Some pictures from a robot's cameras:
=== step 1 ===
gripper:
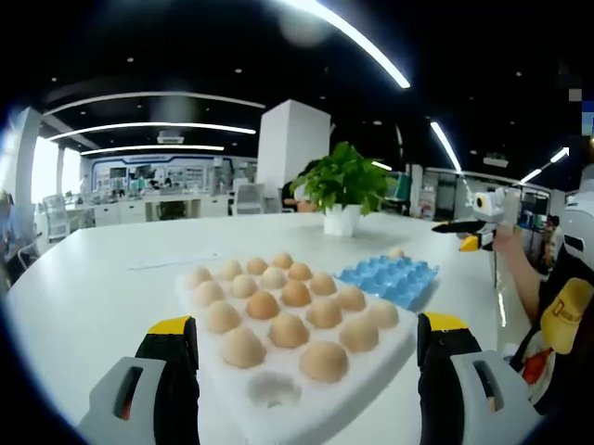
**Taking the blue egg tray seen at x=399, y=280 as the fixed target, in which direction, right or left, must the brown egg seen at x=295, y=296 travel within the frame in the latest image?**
Right.

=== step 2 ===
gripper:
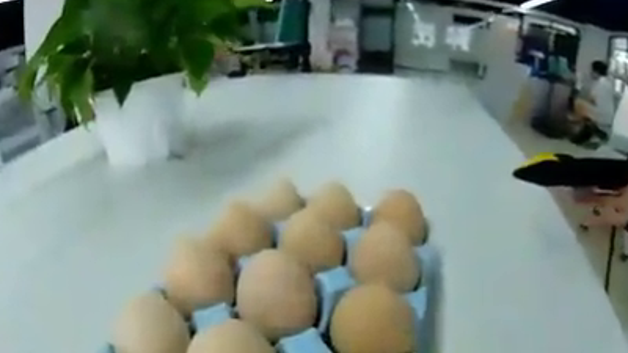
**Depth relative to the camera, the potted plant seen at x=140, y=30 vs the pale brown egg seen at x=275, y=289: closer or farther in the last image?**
Farther.

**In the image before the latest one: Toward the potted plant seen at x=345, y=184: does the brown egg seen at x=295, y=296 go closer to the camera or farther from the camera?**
Farther.

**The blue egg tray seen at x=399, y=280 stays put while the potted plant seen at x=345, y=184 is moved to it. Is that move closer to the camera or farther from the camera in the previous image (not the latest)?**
Closer.

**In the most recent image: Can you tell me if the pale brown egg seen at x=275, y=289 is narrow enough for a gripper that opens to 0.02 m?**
Nope.

